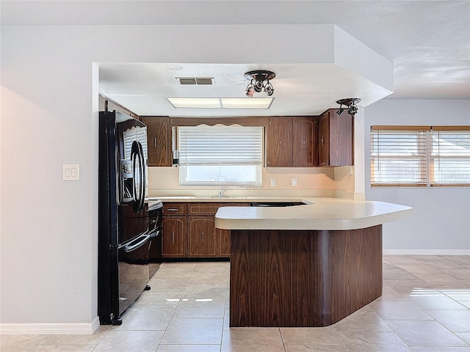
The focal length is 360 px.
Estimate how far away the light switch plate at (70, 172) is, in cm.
265.0
